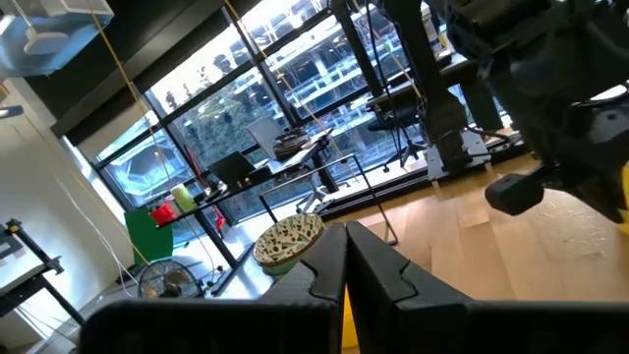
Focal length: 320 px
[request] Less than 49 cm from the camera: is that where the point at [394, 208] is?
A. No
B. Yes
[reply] A.
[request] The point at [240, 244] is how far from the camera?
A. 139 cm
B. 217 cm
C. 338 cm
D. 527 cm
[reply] C.
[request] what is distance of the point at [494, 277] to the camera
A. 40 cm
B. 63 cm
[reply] A.
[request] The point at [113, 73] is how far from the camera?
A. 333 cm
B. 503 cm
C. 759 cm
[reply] A.
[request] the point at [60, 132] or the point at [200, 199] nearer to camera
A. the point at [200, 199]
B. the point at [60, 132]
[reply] A.
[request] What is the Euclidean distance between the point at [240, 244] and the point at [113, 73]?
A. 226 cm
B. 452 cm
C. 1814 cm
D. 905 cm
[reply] A.
